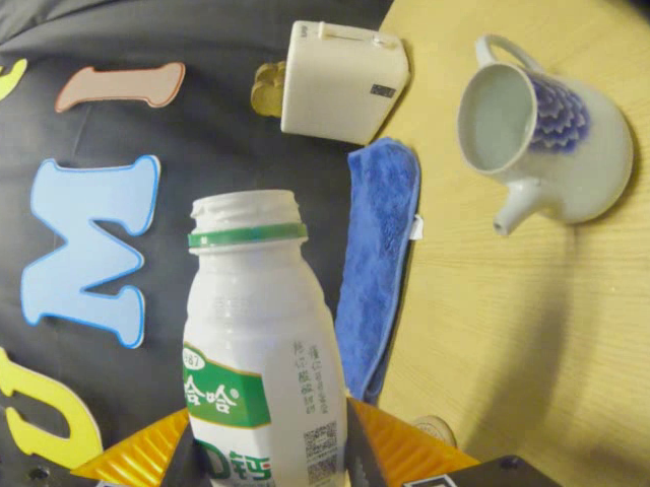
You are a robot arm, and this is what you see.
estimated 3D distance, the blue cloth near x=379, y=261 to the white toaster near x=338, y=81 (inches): 10.9
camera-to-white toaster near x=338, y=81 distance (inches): 15.6
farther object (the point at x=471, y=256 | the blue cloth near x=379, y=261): blue cloth near x=379, y=261
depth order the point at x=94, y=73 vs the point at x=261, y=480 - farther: point at x=94, y=73
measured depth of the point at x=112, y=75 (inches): 21.2
